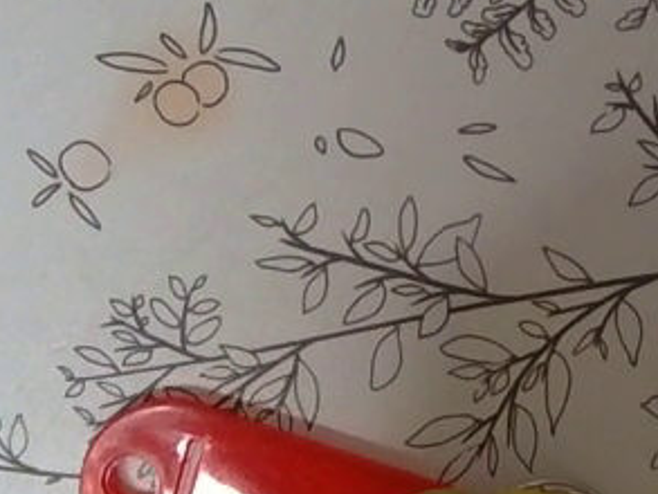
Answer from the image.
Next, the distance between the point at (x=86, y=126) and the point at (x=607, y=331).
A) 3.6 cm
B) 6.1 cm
B) 6.1 cm
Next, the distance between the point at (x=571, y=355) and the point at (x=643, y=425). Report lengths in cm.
1.1 cm
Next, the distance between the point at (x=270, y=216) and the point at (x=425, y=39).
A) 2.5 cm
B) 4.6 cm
A) 2.5 cm
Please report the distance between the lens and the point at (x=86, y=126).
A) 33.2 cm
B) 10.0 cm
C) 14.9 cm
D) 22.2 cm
B) 10.0 cm
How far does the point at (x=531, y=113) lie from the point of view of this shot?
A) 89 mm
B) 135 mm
A) 89 mm
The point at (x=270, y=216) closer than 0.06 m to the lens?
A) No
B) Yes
A) No
